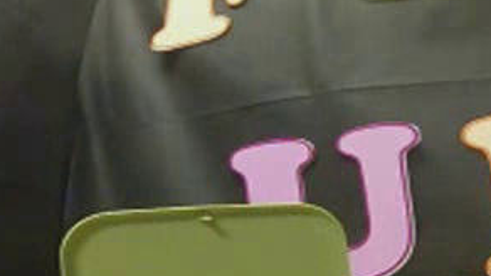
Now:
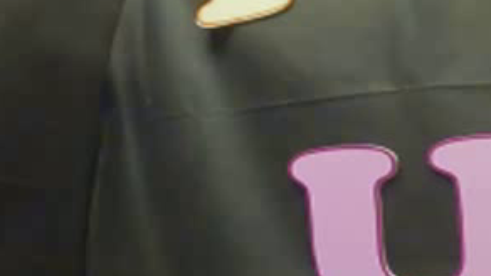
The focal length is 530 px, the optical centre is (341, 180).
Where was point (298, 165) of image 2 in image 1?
[236, 159]
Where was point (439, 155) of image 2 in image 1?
[344, 143]
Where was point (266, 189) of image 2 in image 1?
[211, 179]
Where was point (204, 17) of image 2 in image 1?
[157, 42]
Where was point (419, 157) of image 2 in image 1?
[330, 145]
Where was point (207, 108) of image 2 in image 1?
[161, 116]
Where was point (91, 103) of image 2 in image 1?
[66, 115]
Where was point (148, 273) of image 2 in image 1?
hidden
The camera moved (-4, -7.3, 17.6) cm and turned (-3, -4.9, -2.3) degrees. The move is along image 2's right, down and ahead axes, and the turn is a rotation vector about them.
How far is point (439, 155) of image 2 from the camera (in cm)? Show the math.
Same point in image 1: (344, 143)
Lens distortion: too large to triangulate
Depth by eye ≈ 63.4 cm
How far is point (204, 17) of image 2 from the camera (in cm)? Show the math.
Same point in image 1: (157, 42)
Lens distortion: too large to triangulate
Depth by eye ≈ 83.9 cm
